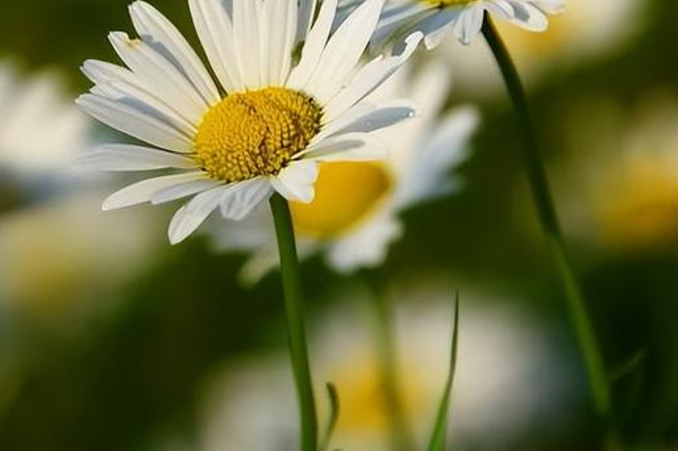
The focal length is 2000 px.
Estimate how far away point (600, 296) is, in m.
0.416
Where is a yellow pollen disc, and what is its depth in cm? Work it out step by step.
Position in the image: (256, 133)
Edges: (195, 157), (320, 107)
Span in pixels = √((320 − 195)² + (157 − 107)²) = 135 px
Actual span ≈ 1.6 cm
Depth = focal length × actual span / span in pixels = 2000 × 1.6 / 135 = 23.7 cm
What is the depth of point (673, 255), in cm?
40.1
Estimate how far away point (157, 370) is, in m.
0.428
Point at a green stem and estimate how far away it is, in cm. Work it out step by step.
Position in the image: (553, 226)
Edges: (486, 13), (604, 420)
Span in pixels = √((604 − 486)² + (420 − 13)²) = 424 px
Actual span ≈ 5.3 cm
Depth = focal length × actual span / span in pixels = 2000 × 5.3 / 424 = 25.0 cm
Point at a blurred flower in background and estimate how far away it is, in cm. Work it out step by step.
Position in the image: (369, 184)
Edges: (245, 279), (469, 105)
Span in pixels = √((469 − 245)² + (279 − 105)²) = 284 px
Actual span ≈ 4.6 cm
Depth = focal length × actual span / span in pixels = 2000 × 4.6 / 284 = 32.4 cm
